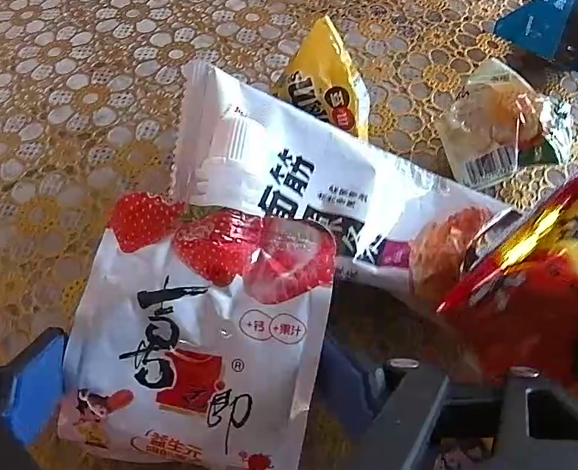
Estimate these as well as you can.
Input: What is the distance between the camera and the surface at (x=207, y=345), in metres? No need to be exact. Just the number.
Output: 0.13
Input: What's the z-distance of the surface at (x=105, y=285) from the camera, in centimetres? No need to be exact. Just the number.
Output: 14
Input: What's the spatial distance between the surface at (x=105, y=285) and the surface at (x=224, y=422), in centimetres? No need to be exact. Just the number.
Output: 5
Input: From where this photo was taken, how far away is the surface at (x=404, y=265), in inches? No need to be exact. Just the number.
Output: 7
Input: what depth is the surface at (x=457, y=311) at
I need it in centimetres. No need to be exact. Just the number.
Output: 14
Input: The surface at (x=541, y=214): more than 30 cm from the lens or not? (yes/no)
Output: No
